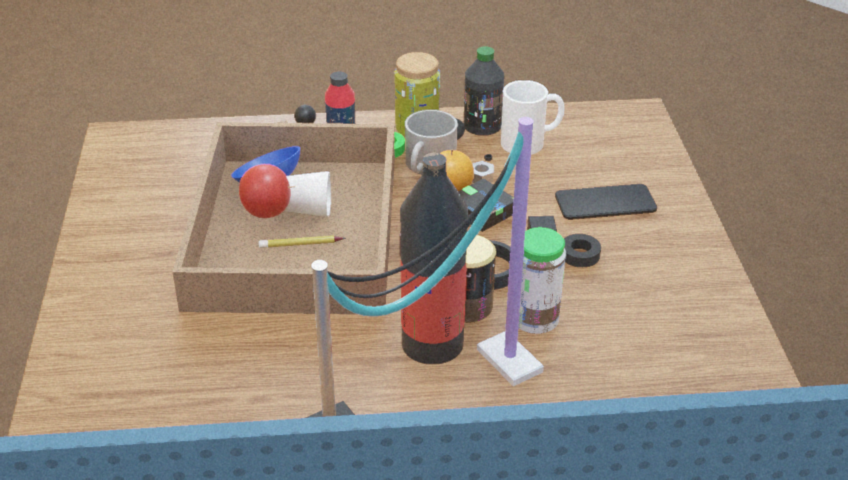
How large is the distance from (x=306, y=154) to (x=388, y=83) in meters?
1.55

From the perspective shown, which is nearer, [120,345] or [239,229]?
[120,345]

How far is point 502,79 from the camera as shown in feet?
6.64

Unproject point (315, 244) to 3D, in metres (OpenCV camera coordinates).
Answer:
(-0.169, 0.007, 1.817)

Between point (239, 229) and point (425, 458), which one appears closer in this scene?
point (425, 458)

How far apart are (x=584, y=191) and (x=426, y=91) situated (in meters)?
0.32

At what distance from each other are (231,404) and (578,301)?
1.733ft

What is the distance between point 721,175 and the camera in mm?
3119

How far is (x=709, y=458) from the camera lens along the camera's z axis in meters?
1.18

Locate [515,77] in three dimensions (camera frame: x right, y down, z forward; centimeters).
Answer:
(27.8, -49.3, 353.0)

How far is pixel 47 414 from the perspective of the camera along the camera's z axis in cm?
153.1

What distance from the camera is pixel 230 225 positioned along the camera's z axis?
6.085ft

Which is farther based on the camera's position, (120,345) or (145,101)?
(145,101)

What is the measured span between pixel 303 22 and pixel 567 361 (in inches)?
95.97

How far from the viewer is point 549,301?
1619mm

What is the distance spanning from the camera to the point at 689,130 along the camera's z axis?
3.30 m

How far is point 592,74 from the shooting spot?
11.637ft
